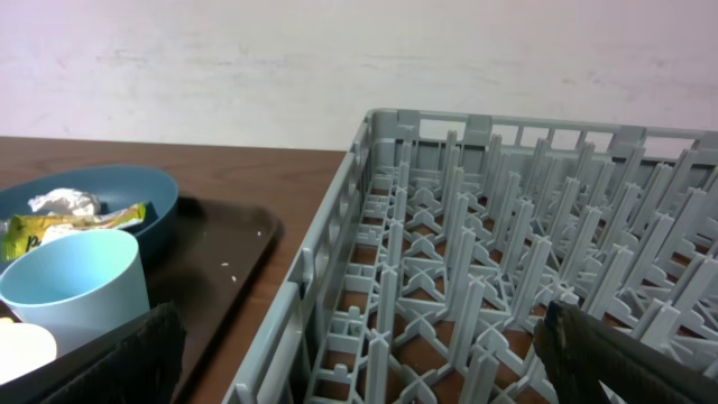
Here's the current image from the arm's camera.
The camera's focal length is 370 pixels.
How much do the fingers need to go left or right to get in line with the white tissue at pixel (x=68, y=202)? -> left 31.3 centimeters
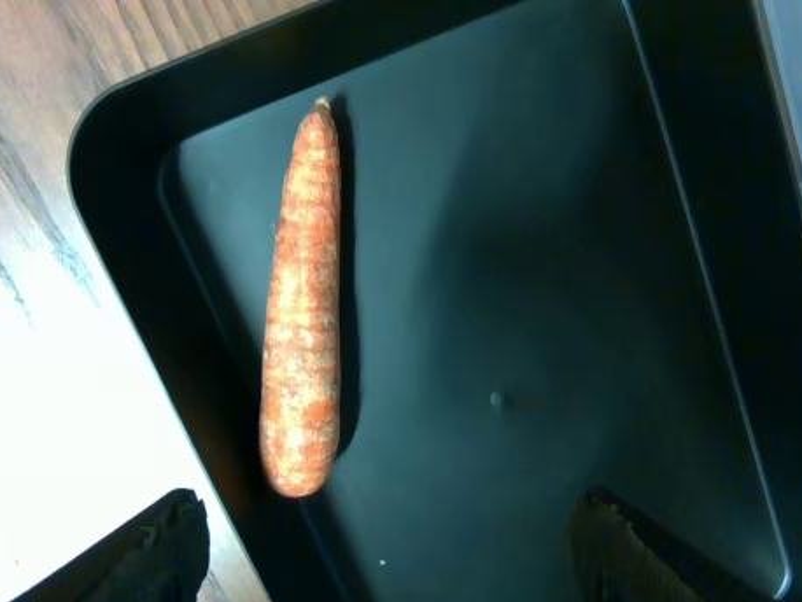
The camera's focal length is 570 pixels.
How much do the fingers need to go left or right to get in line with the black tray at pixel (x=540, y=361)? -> right 5.8 centimeters
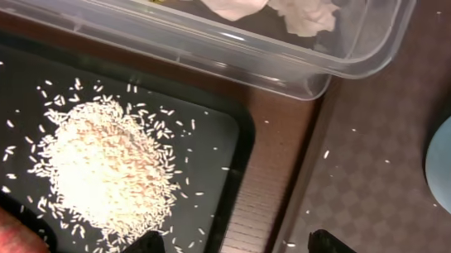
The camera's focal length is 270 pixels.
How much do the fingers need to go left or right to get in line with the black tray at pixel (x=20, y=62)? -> left 17.5 centimeters
